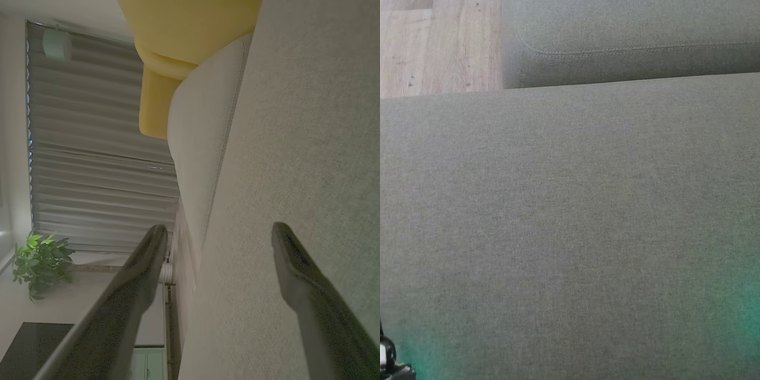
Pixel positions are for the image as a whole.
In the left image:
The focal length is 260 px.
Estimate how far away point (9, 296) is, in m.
3.015
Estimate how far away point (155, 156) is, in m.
3.713
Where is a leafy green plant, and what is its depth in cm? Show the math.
Position in the image: (40, 261)
Opposite edges: (38, 299), (45, 235)
Apparent size = sqrt((45 - 38)^2 + (299 - 235)^2) = 64 px
True size ≈ 77.4 cm
Depth = focal length * true size / apparent size = 260 * 77.4 / 64 = 314.4 cm
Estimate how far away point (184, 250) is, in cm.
297.8
